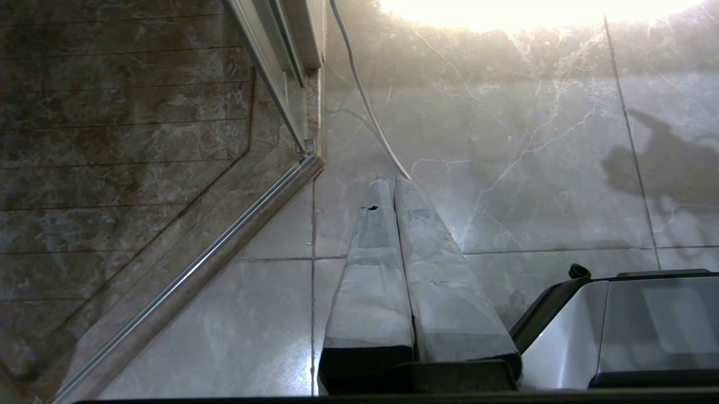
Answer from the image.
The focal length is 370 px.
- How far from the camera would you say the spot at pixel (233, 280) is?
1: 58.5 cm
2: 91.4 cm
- 1
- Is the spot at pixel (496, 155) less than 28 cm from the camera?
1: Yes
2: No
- 2
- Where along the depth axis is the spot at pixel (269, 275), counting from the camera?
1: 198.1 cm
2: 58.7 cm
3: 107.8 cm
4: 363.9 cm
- 2
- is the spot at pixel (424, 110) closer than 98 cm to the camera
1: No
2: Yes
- 2
